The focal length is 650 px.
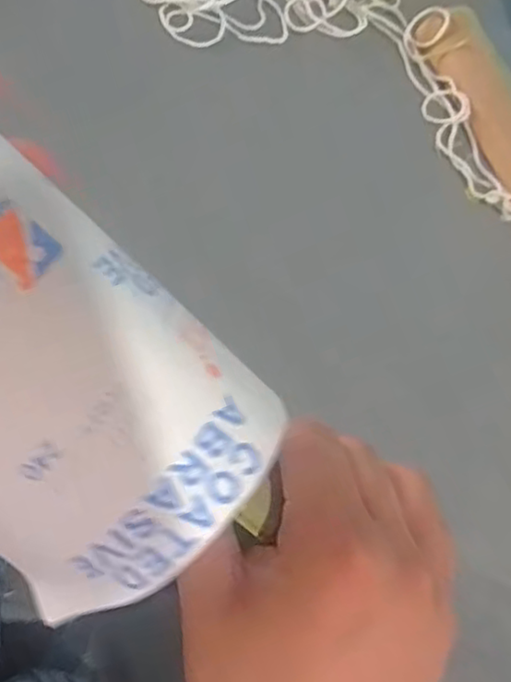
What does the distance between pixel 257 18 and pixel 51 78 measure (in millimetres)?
208

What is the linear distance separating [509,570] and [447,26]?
0.308 metres

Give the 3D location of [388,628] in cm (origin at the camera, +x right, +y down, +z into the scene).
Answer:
(3.7, 8.3, 19.3)

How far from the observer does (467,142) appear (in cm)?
39.0

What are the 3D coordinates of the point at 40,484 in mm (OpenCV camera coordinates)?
(-54, 36, 152)

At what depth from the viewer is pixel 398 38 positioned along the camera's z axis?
0.420 meters

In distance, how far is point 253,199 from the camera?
0.691m

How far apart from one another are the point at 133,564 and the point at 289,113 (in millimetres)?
552

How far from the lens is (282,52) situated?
1.940ft

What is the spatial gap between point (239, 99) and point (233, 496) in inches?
20.57

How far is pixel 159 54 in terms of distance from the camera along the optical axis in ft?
1.796

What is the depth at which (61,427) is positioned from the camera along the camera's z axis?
14.9 centimetres

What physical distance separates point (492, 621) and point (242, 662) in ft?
0.393

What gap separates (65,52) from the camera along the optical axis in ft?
1.669

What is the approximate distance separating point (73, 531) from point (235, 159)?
55.1 centimetres

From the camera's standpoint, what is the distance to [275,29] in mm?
394

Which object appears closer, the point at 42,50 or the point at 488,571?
the point at 488,571

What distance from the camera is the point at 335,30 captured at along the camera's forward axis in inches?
16.23

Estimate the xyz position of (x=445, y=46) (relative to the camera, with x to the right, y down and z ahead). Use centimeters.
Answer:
(10.6, -17.1, 41.0)
